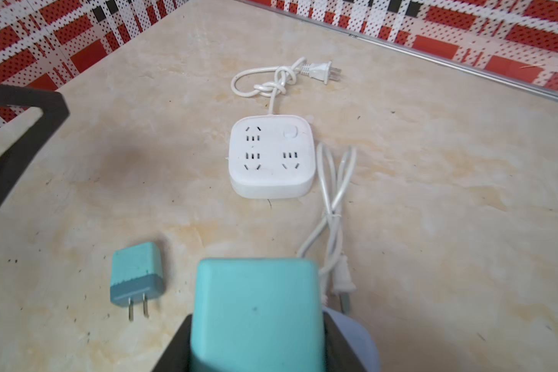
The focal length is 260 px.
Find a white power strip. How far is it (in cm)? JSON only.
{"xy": [272, 145], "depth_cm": 29.7}
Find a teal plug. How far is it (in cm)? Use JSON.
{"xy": [137, 277], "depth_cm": 23.2}
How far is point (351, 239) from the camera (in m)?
0.266
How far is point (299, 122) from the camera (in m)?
0.315
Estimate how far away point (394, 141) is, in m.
0.328
